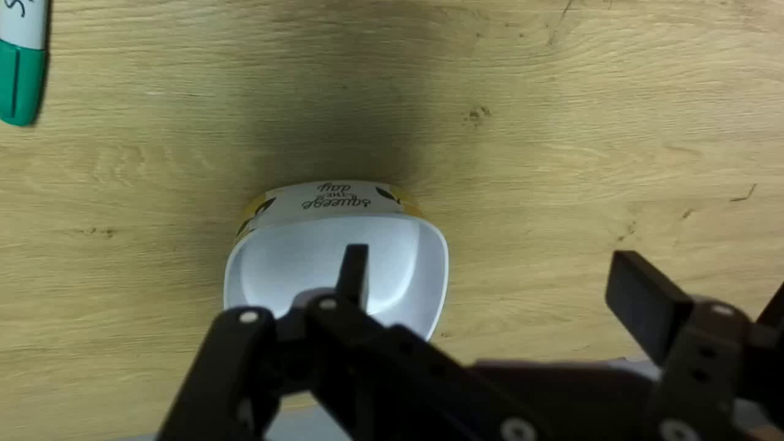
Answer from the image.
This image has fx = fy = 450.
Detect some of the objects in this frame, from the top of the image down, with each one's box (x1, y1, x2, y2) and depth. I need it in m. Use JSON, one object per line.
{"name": "green marker", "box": [0, 0, 48, 126], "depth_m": 0.250}
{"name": "white bowl", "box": [224, 181, 448, 339], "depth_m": 0.394}

